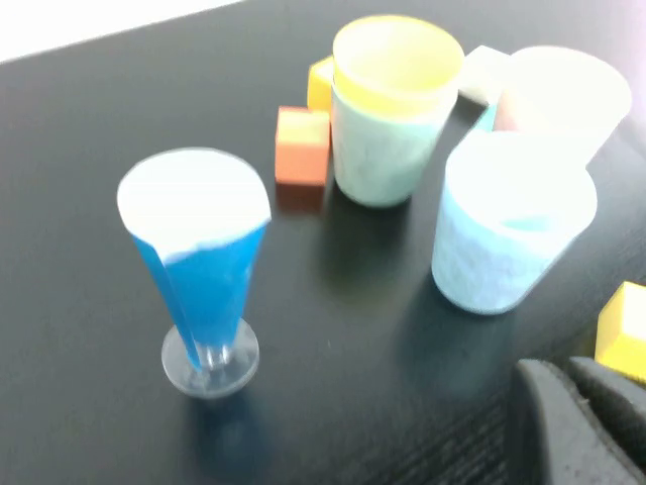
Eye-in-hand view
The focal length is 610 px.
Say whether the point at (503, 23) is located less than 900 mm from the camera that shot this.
yes
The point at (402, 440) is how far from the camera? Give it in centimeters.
about 33 cm
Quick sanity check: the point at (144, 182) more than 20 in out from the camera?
no
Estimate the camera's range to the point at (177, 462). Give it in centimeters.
about 31 cm
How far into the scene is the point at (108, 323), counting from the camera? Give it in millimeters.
about 362 mm
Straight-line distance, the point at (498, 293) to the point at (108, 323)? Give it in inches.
about 9 in
